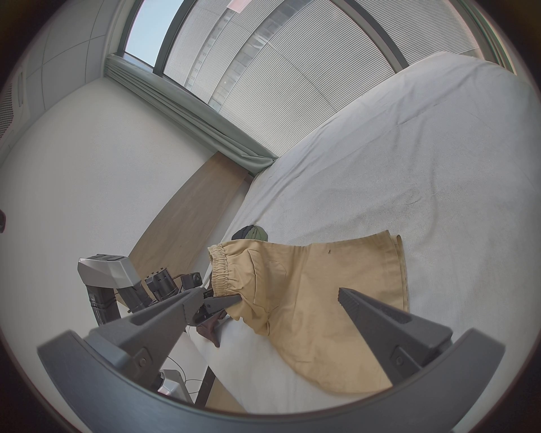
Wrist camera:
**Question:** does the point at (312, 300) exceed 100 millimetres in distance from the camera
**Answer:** yep

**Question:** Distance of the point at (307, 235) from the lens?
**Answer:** 393 millimetres

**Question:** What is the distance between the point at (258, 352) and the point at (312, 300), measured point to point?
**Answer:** 188 millimetres

